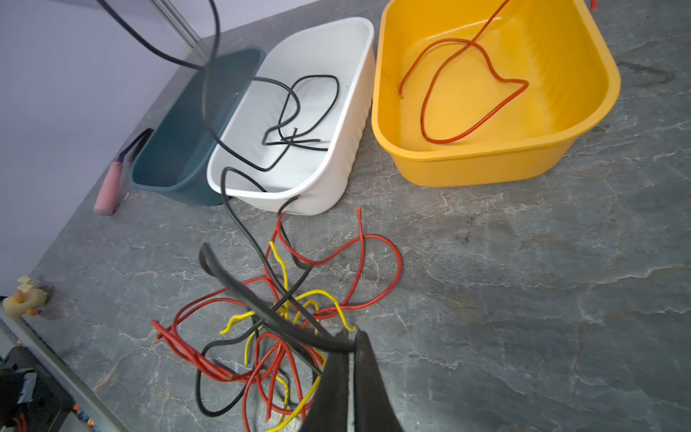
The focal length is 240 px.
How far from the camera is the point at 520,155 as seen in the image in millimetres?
168

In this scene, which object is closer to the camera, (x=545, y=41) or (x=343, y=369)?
(x=343, y=369)

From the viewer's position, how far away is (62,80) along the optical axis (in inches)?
20.71

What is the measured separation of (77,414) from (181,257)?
0.19 metres

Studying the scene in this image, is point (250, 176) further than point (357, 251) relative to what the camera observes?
Yes

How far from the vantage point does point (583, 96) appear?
0.583 ft

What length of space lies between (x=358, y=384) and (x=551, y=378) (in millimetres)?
161

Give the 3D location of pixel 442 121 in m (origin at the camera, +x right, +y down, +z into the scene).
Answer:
(0.100, -0.087, 0.263)

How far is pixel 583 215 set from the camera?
184 millimetres

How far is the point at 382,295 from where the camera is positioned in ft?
0.69

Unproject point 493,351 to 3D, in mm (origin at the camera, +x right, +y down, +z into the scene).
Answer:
(101, 94, 169)

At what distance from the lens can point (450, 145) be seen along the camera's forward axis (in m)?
0.25

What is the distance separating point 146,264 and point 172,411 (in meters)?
0.20

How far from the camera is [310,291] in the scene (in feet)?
0.77

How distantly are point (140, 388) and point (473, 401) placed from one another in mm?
331

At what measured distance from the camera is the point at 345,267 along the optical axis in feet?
0.77

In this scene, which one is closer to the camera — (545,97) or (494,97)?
(545,97)

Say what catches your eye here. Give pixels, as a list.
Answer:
- black cable [239,284]
